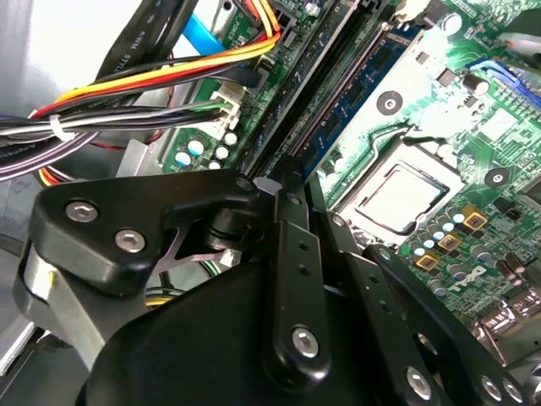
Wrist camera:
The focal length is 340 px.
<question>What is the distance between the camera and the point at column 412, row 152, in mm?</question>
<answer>166</answer>
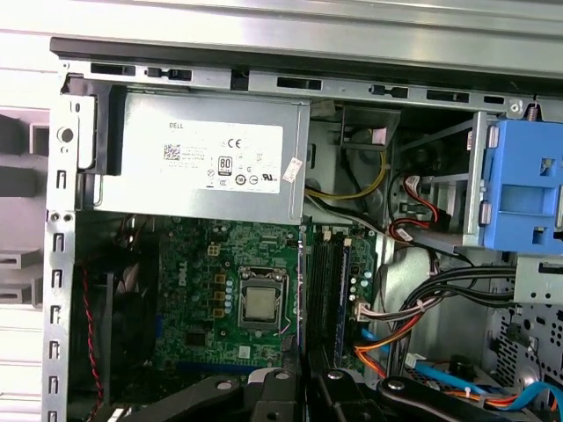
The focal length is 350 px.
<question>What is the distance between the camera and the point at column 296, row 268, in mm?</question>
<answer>369</answer>
